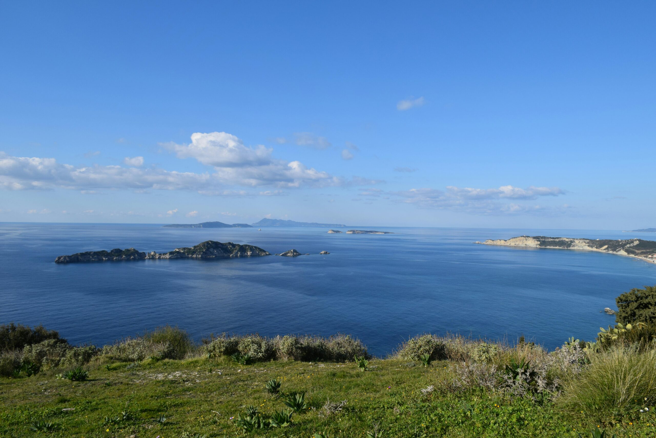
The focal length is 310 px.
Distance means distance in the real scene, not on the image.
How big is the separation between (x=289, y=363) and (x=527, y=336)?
3779 centimetres

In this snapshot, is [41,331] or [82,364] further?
[41,331]

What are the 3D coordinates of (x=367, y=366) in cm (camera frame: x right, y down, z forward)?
(235, 870, 1811)

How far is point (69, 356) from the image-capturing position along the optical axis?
74.8 ft

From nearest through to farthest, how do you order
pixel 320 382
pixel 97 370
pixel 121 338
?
pixel 320 382, pixel 97 370, pixel 121 338

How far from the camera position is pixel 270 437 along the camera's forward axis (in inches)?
313

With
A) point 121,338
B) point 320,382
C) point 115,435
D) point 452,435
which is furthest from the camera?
point 121,338

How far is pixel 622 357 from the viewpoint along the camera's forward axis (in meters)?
8.13

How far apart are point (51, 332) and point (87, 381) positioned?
25480mm

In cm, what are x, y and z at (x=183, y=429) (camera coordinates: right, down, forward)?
(-432, 630, 916)

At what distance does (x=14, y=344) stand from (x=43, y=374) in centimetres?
1736

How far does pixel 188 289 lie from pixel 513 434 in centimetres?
7500

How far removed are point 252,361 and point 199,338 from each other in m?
24.5

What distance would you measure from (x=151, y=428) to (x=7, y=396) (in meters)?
10.1

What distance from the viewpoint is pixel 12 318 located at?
47281 millimetres

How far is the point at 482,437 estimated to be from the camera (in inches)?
291

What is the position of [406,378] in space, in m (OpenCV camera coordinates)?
(3.49, 7.05, 13.56)

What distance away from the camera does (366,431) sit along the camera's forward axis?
8.05 m

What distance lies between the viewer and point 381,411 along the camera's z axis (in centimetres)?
930

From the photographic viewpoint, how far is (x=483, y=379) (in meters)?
10.0

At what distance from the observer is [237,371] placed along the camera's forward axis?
17531mm

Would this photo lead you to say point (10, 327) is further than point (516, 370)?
Yes

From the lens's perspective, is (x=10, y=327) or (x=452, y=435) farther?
(x=10, y=327)
